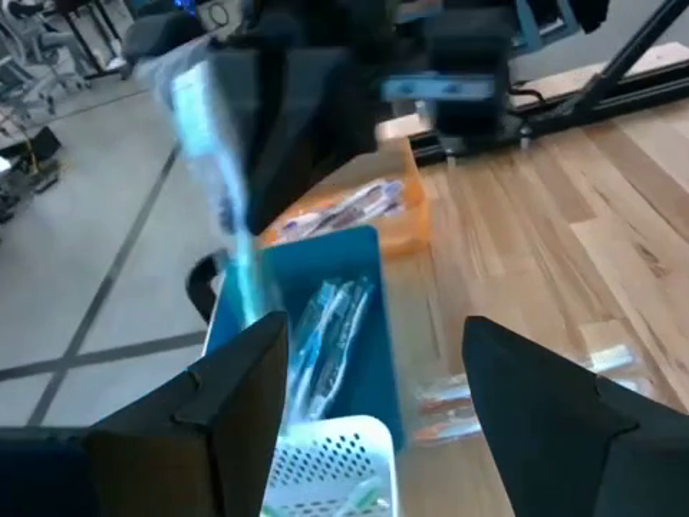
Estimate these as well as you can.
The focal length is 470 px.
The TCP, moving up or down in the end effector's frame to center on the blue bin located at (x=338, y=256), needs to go 126 millimeters down.
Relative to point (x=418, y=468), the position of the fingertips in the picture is higher.
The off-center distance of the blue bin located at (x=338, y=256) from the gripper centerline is 9 millimeters to the left.
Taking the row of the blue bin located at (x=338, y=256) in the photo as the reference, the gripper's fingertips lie below it.
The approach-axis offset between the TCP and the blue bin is 426 millimeters.
